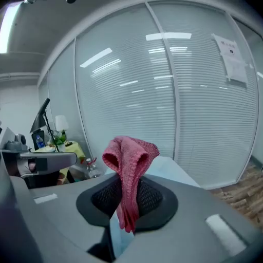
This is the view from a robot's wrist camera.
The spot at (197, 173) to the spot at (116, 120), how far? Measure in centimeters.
Roughly 115 centimeters in a straight line.
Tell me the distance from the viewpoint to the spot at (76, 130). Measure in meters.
1.10 meters or so.
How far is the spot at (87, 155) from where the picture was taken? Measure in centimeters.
The spot at (87, 155) sits about 116 centimeters away.
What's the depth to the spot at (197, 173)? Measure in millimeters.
The camera is 698 millimeters from the spot at (197, 173).
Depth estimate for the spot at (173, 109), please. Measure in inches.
That's 25 inches.
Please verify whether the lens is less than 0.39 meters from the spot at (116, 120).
Nope.
